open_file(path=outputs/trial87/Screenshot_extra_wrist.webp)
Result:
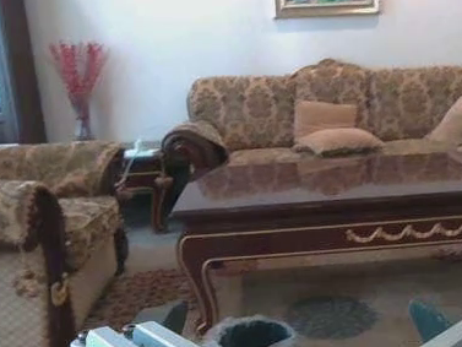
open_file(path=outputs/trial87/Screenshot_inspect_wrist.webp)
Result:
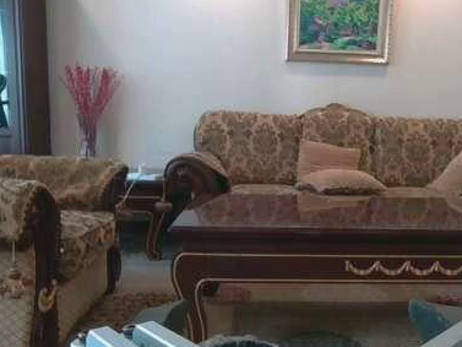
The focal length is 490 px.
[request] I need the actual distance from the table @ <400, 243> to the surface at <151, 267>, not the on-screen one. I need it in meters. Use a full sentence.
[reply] Measured in 3D, the distance from the table @ <400, 243> to the surface at <151, 267> is 1.71 m.
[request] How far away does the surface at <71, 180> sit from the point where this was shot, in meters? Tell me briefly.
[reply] The scene depth at the surface at <71, 180> is 2.37 m.
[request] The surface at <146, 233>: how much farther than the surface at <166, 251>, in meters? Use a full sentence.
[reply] How much farther the surface at <146, 233> is than the surface at <166, 251> from the camera: 0.69 m.
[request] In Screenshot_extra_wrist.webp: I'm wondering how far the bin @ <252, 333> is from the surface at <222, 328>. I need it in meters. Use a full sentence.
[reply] The real-world distance between the surface at <222, 328> and the bin @ <252, 333> is approximately 0.11 m.
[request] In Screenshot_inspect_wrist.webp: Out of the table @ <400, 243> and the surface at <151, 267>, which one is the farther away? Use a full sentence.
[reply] Between the table @ <400, 243> and the surface at <151, 267>, the more distant from the lens is the surface at <151, 267>.
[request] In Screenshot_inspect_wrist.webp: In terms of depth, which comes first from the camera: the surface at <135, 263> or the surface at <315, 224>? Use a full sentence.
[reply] Of the surface at <135, 263> and the surface at <315, 224>, the lower depth value goes to the surface at <315, 224>.
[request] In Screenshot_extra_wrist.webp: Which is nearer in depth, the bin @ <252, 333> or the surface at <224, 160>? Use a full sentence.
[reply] Depth-wise, of the bin @ <252, 333> and the surface at <224, 160>, the nearer is the bin @ <252, 333>.
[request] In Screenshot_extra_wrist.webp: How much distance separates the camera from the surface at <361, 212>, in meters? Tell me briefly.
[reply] The depth of the surface at <361, 212> is 1.71 m.
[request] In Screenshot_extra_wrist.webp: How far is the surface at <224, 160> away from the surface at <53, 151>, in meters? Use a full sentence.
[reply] The actual distance between the surface at <224, 160> and the surface at <53, 151> is close to 1.05 m.
